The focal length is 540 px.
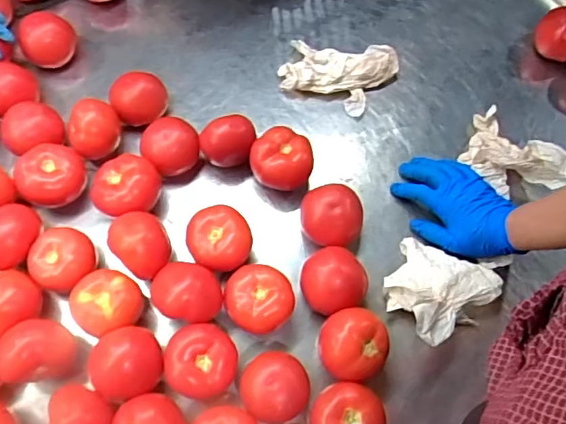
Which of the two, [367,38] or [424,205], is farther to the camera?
[367,38]

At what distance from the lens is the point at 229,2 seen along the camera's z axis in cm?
82.9

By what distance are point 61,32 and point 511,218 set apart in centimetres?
64.8

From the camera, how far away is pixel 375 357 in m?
0.567

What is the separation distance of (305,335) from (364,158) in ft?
0.828

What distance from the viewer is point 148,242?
2.026 feet

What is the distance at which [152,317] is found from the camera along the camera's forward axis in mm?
653

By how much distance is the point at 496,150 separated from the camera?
2.280 ft

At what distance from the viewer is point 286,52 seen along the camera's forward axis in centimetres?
79.0

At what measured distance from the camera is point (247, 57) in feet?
2.591

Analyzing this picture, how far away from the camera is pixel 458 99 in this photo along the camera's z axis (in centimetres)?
76.3

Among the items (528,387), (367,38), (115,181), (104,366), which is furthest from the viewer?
(367,38)

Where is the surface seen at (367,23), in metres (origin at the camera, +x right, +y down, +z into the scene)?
(0.126, -0.284, 0.807)

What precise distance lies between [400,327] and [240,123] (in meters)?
0.322

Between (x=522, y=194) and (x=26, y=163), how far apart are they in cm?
63.5

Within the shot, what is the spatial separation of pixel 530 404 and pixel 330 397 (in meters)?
0.277

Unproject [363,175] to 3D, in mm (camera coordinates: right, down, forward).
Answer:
(108, -49, 720)

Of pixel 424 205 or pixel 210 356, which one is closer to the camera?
pixel 210 356

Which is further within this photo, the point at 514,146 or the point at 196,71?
the point at 196,71

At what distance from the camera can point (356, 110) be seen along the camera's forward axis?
0.752 meters

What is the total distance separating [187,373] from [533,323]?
35.2 centimetres

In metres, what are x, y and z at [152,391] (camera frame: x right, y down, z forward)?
(-0.142, 0.197, 0.588)

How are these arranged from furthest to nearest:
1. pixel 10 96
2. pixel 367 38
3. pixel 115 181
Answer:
1. pixel 367 38
2. pixel 10 96
3. pixel 115 181
